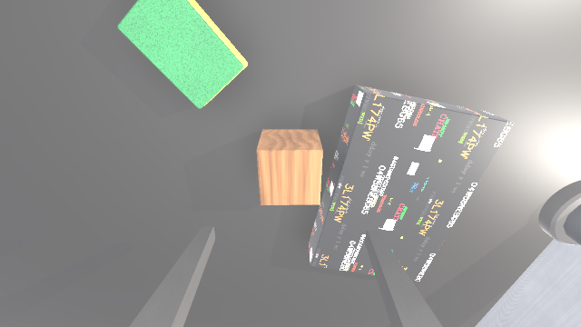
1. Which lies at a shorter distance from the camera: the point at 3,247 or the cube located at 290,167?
The cube located at 290,167
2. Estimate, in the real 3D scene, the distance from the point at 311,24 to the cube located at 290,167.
Roughly 13.5cm
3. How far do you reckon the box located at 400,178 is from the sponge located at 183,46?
Roughly 23.8cm
